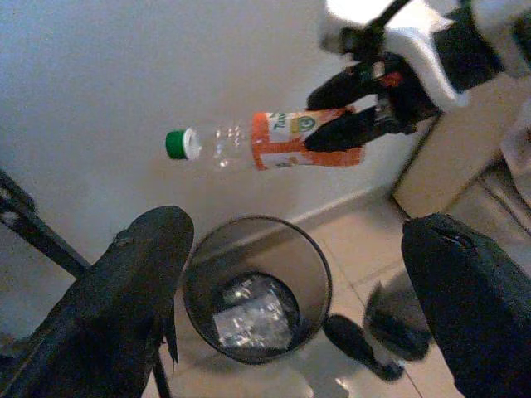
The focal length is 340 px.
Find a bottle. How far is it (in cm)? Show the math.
Location: (268, 145)
Endpoints: (262, 112), (265, 169)
Size in pixels = sqrt((265 - 262)^2 + (169 - 112)^2) = 57 px
Physical size ≈ 5.2 cm
Distance = focal length * physical size / size in pixels = 340 * 5.2 / 57 = 31.0 cm
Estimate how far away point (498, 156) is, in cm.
68.4
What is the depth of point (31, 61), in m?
0.323
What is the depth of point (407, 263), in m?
0.098
